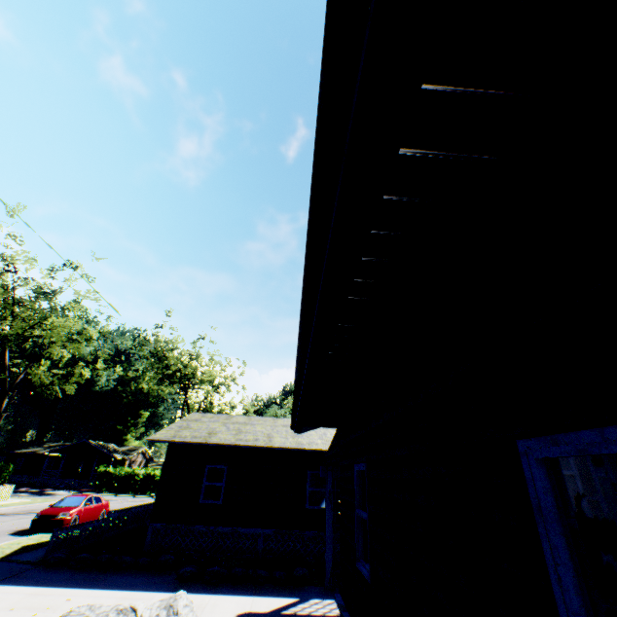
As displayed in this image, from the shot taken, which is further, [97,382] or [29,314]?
[97,382]

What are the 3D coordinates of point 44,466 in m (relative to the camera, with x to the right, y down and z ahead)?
(-41.22, 24.57, 48.61)

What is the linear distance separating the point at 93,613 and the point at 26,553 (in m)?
11.5

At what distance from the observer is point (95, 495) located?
19.4 meters

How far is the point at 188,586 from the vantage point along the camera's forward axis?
10.1m

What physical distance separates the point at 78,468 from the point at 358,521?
70915mm

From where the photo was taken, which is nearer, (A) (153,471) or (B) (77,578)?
(B) (77,578)

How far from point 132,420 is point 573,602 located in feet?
290

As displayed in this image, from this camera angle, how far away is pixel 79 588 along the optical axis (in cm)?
942

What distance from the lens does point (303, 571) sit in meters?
10.7

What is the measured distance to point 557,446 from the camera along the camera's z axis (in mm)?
1570

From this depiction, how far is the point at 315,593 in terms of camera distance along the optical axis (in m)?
10.1

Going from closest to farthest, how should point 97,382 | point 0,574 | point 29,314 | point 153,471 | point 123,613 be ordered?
point 123,613, point 0,574, point 29,314, point 153,471, point 97,382

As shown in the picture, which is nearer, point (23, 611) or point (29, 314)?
point (23, 611)

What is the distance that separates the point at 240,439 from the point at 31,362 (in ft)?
96.4

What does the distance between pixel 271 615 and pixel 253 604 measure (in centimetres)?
89

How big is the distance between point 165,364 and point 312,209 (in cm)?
6394

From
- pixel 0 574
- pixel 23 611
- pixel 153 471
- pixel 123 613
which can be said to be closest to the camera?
pixel 123 613

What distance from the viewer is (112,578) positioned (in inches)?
409

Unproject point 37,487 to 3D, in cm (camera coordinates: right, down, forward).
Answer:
(-3879, 2547, 4461)

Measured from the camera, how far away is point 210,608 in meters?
8.54

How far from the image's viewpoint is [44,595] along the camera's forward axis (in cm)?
880

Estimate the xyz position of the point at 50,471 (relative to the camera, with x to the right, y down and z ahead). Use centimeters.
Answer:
(-4363, 2742, 5262)
